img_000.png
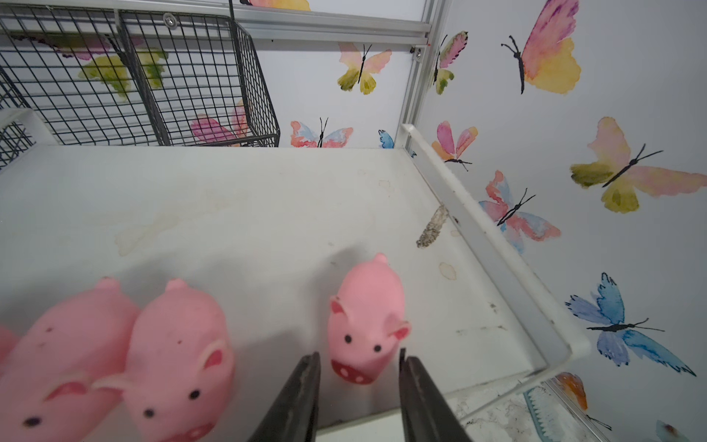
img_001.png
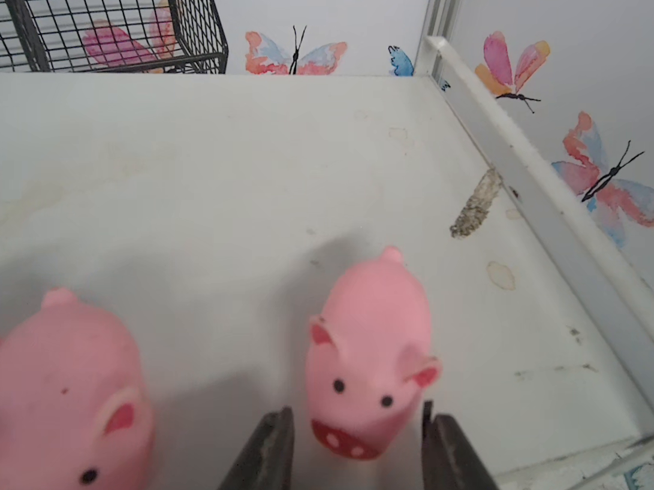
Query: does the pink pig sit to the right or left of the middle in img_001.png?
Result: left
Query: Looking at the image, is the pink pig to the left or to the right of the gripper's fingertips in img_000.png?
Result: left
